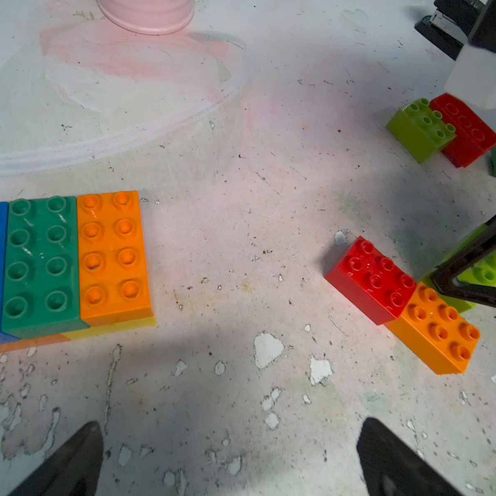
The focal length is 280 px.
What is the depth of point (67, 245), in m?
0.138
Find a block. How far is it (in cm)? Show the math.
Pixel: (365, 276)
Opposite edges: (354, 304), (391, 261)
Size in pixels = sqrt((391 - 354)**2 + (304 - 261)**2) = 57 px
Real size ~ 3.6 cm
Distance = focal length * real size / size in pixels = 280 * 3.6 / 57 = 17.7 cm
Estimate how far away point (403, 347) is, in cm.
18.7
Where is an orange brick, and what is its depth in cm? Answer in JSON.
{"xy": [431, 327], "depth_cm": 17.3}
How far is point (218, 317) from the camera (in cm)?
17.6
